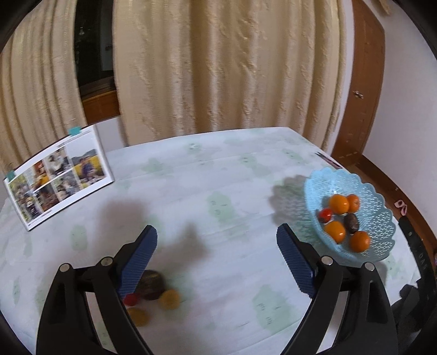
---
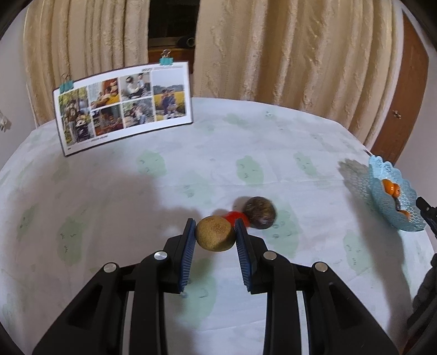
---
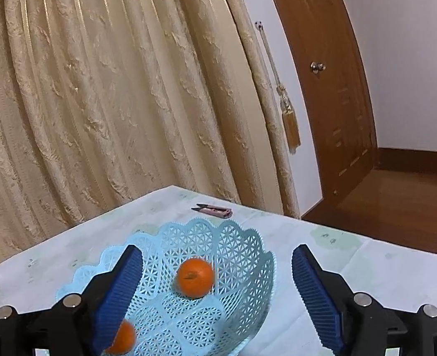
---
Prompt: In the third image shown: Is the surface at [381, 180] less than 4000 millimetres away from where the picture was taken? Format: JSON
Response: {"answer": true}

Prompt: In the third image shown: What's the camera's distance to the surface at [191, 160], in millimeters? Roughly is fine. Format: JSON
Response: {"answer_mm": 877}

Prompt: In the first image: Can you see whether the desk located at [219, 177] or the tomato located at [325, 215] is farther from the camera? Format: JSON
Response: {"answer": "desk"}

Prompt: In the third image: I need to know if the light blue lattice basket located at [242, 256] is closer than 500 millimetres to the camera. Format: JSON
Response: {"answer": true}

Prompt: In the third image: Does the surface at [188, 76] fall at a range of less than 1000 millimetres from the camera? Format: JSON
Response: {"answer": true}

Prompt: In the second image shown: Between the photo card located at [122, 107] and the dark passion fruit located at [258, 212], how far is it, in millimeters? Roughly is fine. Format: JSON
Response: {"answer_mm": 302}

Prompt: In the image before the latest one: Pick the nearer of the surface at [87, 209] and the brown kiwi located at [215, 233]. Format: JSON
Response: {"answer": "brown kiwi located at [215, 233]"}

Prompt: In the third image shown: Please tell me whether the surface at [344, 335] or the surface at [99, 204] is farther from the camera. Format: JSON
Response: {"answer": "surface at [99, 204]"}

